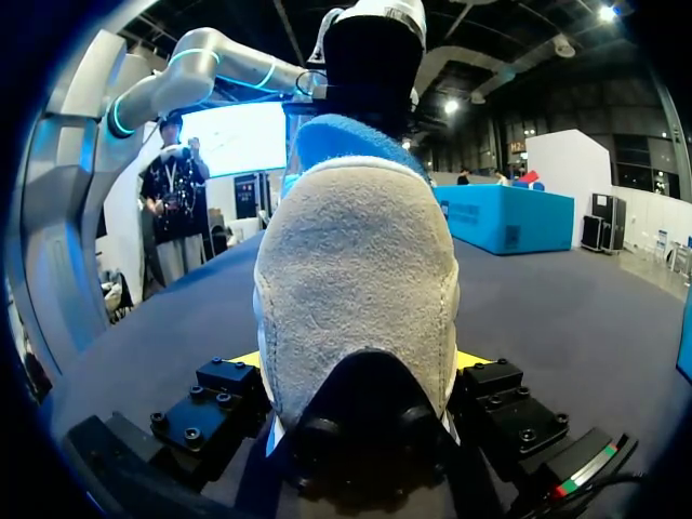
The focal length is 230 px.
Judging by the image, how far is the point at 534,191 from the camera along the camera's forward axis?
0.362 metres

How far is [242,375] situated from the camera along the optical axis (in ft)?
0.229

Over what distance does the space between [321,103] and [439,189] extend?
1.897ft

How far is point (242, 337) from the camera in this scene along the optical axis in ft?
0.603

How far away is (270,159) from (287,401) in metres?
2.010

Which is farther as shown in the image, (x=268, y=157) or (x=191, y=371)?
(x=268, y=157)

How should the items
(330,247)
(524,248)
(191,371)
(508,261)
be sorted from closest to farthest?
(330,247), (191,371), (508,261), (524,248)

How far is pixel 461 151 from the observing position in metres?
6.079

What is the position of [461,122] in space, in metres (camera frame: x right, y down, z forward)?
(3.254, -4.662, 5.819)

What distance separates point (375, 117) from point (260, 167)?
188.3cm

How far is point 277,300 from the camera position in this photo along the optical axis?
0.195 feet

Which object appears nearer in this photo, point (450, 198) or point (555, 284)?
point (555, 284)

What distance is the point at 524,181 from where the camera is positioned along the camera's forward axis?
282.3 cm

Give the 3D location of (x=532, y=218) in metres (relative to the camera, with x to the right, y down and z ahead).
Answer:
(0.368, -0.101, 0.380)

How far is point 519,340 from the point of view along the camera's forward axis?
15.5 centimetres

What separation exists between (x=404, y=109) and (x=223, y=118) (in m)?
2.099

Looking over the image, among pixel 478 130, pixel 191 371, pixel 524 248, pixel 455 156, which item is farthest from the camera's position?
pixel 455 156

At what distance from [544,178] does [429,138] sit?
3897 millimetres

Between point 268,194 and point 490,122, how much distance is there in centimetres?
632.6

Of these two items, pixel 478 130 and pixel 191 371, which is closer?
pixel 191 371

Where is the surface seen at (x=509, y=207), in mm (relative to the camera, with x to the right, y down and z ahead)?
(294, -116, 370)

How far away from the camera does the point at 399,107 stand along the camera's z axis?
141 mm

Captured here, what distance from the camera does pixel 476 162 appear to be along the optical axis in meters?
5.783
